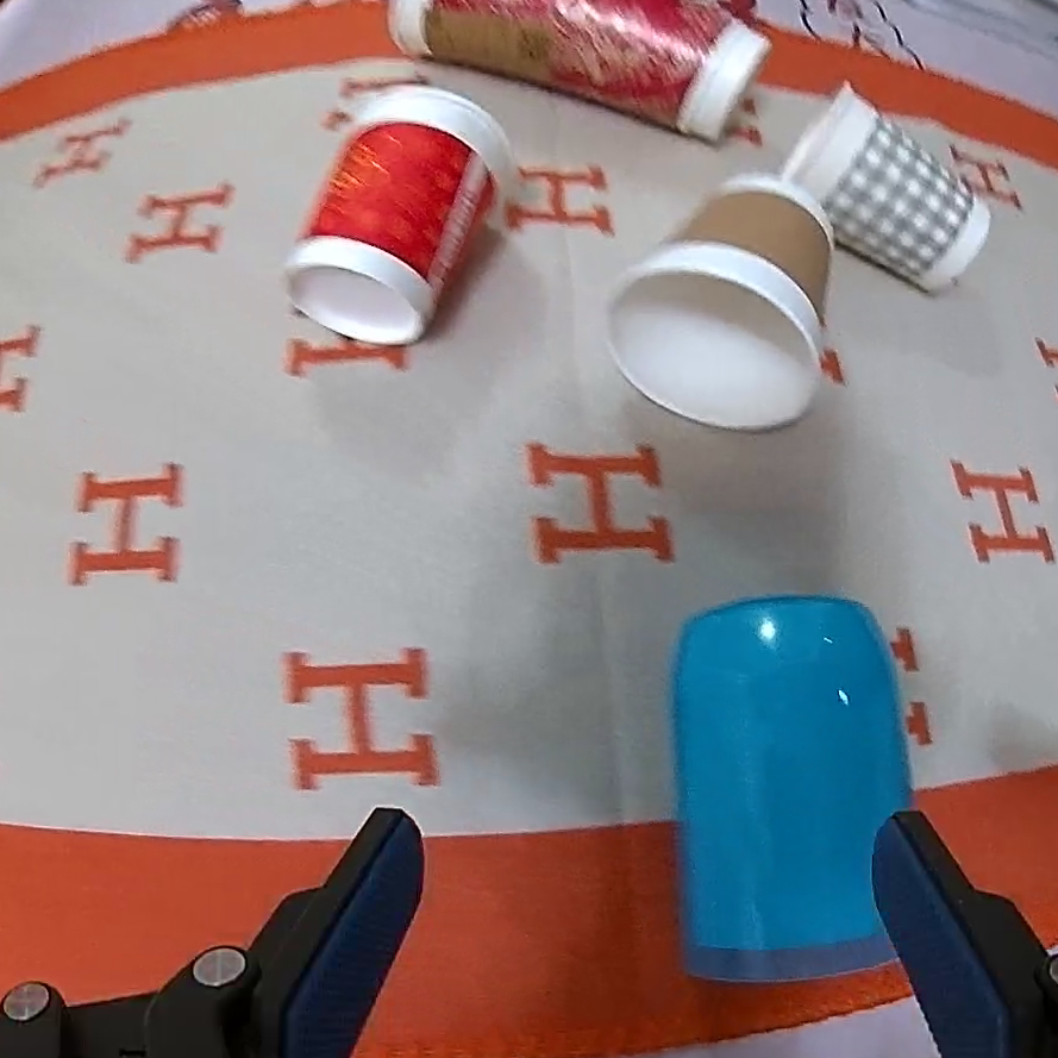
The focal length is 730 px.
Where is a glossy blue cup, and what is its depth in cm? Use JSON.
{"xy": [787, 788], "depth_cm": 18.8}
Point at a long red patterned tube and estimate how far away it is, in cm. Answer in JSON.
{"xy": [577, 27], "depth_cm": 24.8}
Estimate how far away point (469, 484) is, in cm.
24.8
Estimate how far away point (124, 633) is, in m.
0.21
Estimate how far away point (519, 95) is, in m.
0.30
